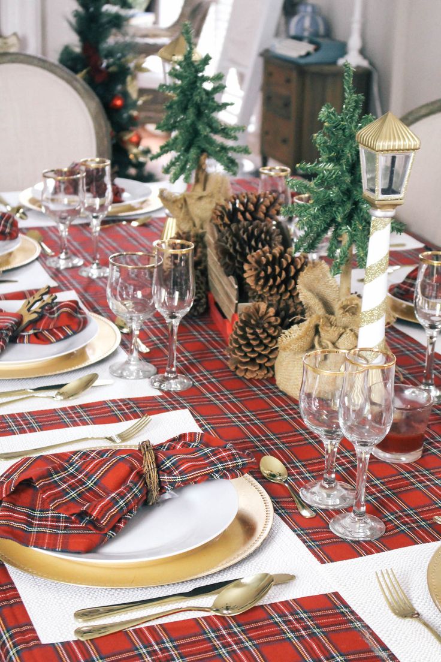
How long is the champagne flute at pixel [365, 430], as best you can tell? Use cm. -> 20.8 centimeters.
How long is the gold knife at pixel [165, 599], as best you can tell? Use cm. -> 22.8 centimeters.
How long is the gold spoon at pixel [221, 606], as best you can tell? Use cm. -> 20.6 centimeters.
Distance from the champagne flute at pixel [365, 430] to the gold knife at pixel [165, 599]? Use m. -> 0.285 meters.
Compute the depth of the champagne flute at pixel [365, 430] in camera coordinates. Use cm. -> 134.1 centimeters.
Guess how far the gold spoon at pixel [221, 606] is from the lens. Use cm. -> 125.4 centimeters.
